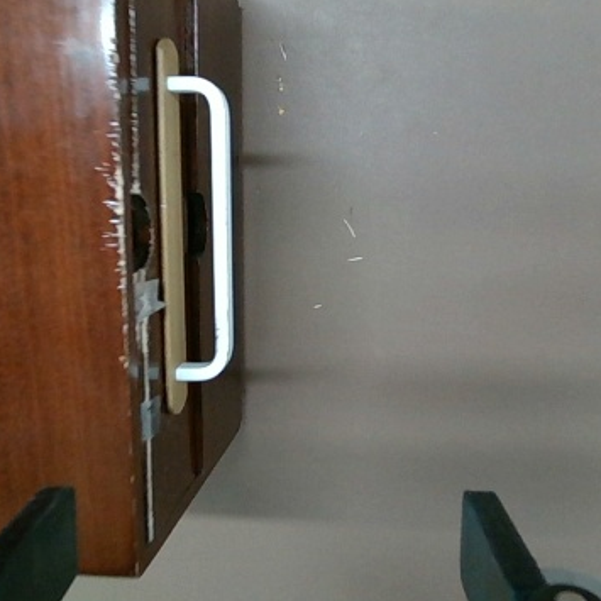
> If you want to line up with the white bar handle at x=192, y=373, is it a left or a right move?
left
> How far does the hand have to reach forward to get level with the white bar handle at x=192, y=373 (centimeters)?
19.6 cm
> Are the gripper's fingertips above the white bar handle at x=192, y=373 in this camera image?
no
